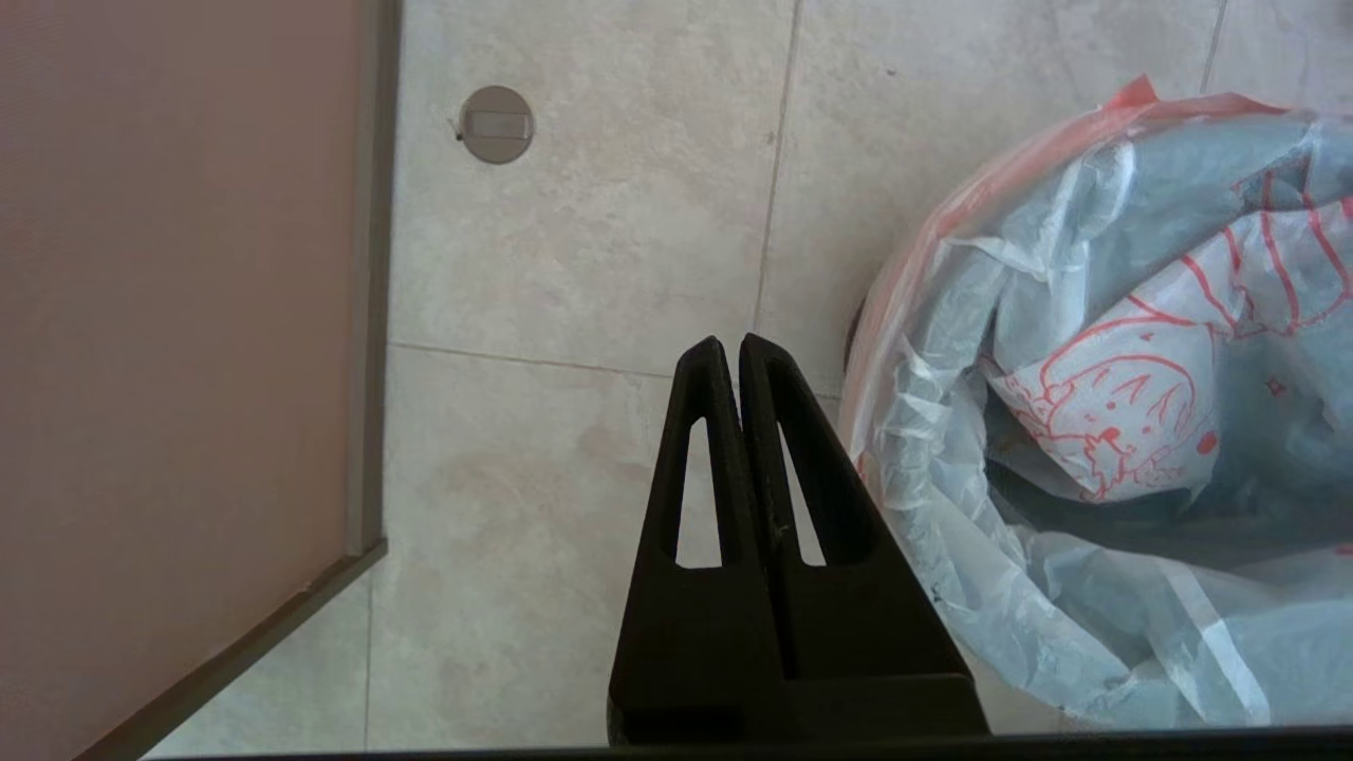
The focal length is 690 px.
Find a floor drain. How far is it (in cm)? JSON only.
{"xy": [497, 123], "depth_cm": 54.7}
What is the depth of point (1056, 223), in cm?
26.2
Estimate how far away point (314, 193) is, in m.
0.46
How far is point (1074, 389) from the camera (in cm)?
31.1
